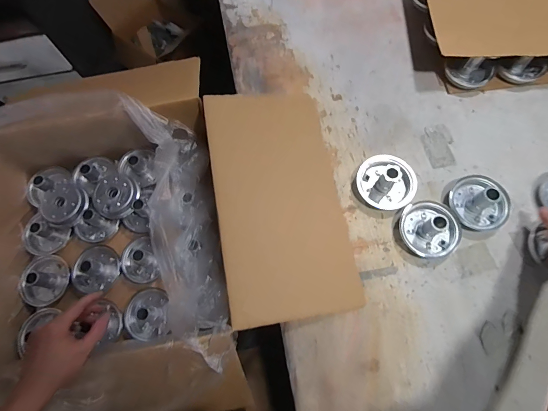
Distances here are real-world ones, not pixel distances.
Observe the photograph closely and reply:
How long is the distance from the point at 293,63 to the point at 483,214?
0.460 m

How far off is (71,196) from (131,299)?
24.0 centimetres

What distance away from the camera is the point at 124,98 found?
1.831 feet

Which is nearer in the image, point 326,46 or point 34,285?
point 34,285

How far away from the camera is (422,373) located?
1.532 ft

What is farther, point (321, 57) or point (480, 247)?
point (321, 57)

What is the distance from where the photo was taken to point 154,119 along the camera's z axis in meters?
0.580

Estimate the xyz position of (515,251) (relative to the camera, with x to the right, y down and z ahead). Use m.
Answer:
(0.393, 0.075, 0.520)

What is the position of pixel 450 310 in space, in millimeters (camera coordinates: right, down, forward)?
(272, 162, 493)

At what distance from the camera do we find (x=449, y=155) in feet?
1.904

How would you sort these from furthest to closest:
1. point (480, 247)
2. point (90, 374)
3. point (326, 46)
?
point (326, 46)
point (480, 247)
point (90, 374)

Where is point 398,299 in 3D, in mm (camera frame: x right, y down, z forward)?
(197, 148, 505)

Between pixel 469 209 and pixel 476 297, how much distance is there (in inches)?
5.64

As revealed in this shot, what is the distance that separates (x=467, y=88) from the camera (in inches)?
24.57

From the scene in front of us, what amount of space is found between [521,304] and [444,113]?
13.94 inches

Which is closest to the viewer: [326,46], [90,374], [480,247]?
[90,374]

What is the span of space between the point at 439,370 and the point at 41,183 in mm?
784

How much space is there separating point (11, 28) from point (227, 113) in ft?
2.585

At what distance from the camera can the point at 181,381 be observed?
0.465 m

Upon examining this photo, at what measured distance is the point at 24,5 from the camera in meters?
0.838

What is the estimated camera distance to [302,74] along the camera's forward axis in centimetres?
65.6

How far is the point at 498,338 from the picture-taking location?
0.477 metres
